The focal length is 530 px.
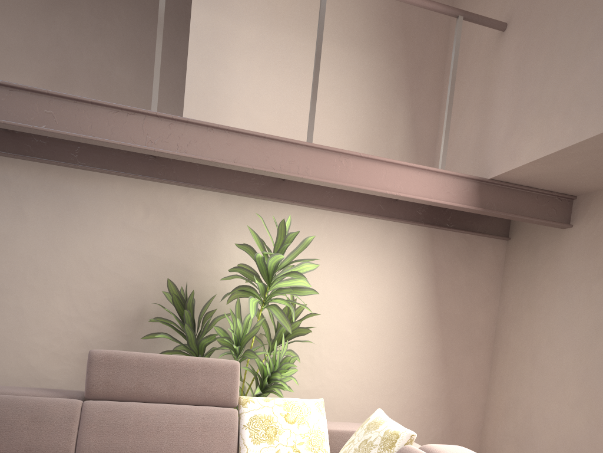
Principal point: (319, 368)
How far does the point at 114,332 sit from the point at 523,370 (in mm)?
2961

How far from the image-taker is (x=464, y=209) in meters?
3.44

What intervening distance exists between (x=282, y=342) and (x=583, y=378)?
1949 mm

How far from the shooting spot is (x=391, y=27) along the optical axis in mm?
3993

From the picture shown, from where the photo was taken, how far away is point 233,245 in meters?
3.76

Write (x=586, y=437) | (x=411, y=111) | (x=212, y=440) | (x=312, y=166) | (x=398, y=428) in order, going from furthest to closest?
(x=411, y=111) > (x=586, y=437) > (x=312, y=166) > (x=212, y=440) > (x=398, y=428)

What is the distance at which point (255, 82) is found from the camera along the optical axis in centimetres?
378

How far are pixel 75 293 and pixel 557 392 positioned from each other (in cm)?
331

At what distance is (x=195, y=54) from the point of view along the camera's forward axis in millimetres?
3650

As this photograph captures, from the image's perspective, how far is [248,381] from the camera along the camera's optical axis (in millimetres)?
3895

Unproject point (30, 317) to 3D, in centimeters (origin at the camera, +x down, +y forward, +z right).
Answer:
(-34, 346, -187)

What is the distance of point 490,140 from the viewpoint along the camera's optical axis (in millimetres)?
3449

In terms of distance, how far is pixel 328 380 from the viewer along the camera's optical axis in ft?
13.3

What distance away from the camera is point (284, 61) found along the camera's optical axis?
381cm

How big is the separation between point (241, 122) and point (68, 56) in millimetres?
2424

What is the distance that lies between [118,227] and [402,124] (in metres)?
2.25

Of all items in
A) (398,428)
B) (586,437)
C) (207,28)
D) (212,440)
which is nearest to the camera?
(398,428)

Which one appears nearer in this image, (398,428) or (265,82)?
(398,428)

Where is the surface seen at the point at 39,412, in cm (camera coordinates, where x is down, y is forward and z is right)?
(21, 260, -136)

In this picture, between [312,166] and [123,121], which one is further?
[312,166]

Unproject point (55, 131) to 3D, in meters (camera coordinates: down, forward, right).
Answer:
(-1.22, 2.74, -1.35)

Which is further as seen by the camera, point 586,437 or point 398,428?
point 586,437

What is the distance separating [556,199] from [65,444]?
3.37m
